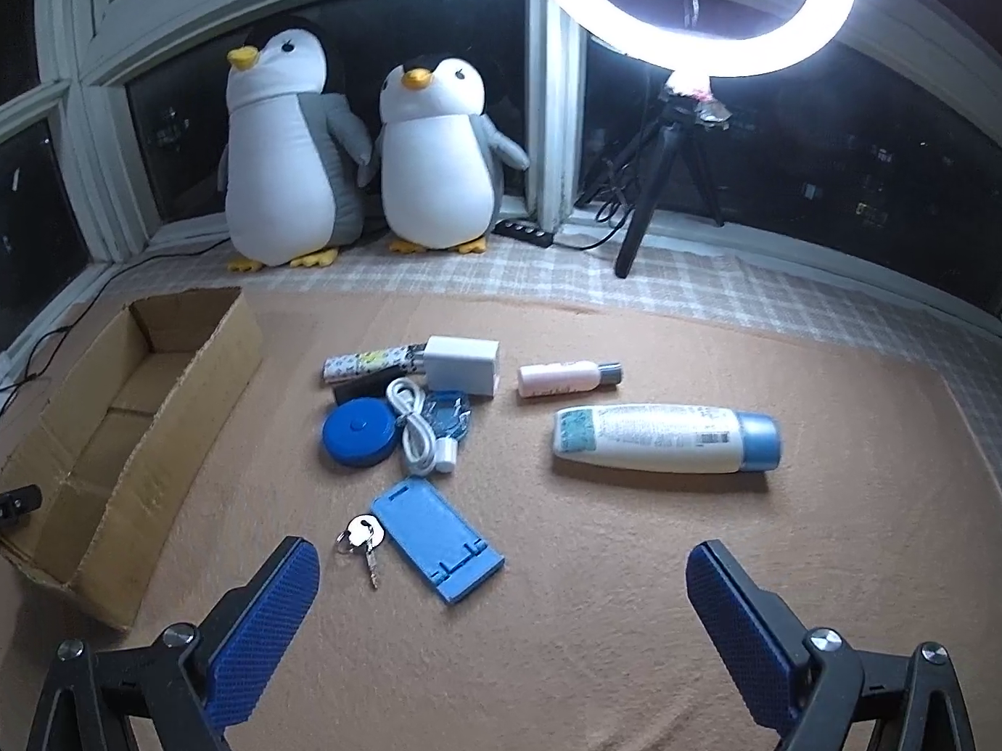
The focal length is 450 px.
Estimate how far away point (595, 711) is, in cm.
17.2
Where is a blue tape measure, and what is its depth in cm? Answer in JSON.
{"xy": [358, 433], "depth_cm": 27.0}
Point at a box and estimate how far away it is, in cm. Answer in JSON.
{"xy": [128, 433], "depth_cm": 27.9}
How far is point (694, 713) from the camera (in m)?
0.165
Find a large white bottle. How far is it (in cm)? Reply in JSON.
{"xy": [667, 438], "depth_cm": 24.8}
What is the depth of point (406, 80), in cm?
32.6
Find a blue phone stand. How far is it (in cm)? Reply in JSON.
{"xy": [437, 538], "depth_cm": 23.2}
